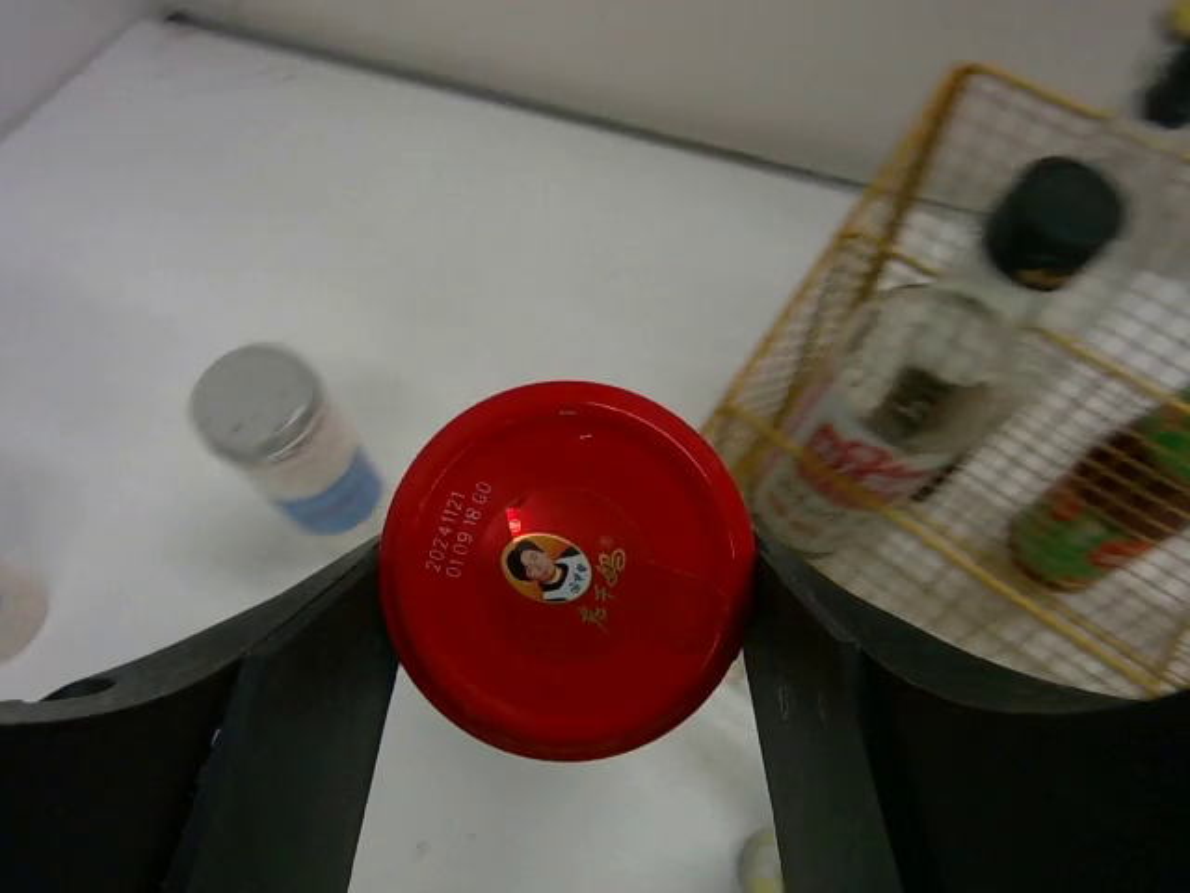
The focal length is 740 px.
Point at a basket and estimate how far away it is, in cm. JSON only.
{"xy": [1138, 631], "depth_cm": 41.1}
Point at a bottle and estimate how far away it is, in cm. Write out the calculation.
Pixel: (906, 391)
Endpoints: (877, 296), (999, 418)
Size in pixels = √((999 − 877)² + (418 − 296)²) = 173 px
True size ≈ 6.0 cm
Depth = focal length × true size ÷ size in pixels = 740 × 6.0 ÷ 173 = 25.7 cm
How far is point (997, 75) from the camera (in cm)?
29.1
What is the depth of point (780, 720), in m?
0.11
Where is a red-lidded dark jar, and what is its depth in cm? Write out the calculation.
Pixel: (568, 547)
Endpoints: (542, 758), (587, 383)
Size in pixels = √((587 − 542)² + (758 − 383)²) = 378 px
True size ≈ 6.5 cm
Depth = focal length × true size ÷ size in pixels = 740 × 6.5 ÷ 378 = 12.7 cm
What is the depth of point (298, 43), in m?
0.69
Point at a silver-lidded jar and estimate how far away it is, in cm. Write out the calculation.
Pixel: (266, 417)
Endpoints: (253, 480), (330, 403)
Size in pixels = √((330 − 253)² + (480 − 403)²) = 109 px
True size ≈ 5.2 cm
Depth = focal length × true size ÷ size in pixels = 740 × 5.2 ÷ 109 = 35.3 cm
